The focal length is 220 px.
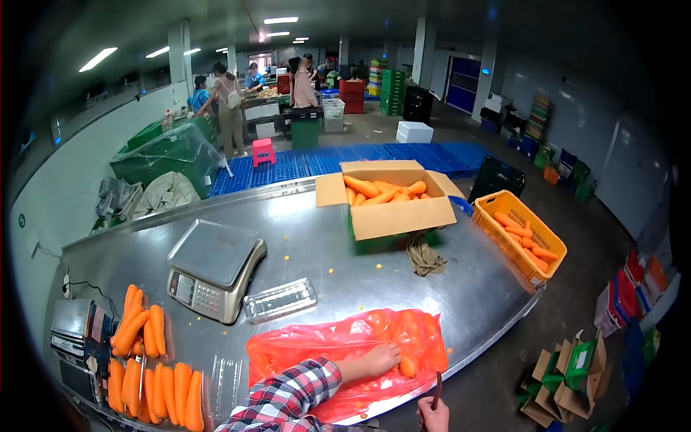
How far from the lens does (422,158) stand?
307.7 cm

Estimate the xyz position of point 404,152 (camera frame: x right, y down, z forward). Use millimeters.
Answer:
(850, -1008, 3303)

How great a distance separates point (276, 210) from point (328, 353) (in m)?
0.73

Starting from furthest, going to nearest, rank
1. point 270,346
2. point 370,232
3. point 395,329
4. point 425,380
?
point 370,232 → point 395,329 → point 270,346 → point 425,380

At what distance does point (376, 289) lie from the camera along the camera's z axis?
2.402 feet

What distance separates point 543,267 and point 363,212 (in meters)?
1.01

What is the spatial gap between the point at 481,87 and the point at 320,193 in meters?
7.27

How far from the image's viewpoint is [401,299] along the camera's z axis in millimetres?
699

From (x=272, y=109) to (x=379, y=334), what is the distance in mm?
4040

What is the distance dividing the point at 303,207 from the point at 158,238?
808 mm

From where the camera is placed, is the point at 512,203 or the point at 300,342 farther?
the point at 512,203

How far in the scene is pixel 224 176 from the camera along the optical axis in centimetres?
237.4

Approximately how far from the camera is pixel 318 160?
2793 mm

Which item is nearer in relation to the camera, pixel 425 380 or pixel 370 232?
pixel 425 380

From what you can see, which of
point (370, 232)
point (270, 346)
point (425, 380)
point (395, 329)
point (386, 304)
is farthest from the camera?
point (370, 232)

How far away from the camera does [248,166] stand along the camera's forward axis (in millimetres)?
2623

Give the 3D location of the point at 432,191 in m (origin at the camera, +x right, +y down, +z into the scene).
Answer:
(0.409, -0.122, 1.038)

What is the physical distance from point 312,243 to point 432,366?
2.083ft

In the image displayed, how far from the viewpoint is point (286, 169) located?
2.59m

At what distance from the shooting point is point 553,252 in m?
0.86

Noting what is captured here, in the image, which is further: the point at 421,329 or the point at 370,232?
the point at 370,232

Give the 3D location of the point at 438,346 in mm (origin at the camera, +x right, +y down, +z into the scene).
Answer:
(252, 371, 516)

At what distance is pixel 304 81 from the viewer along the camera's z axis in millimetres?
2786
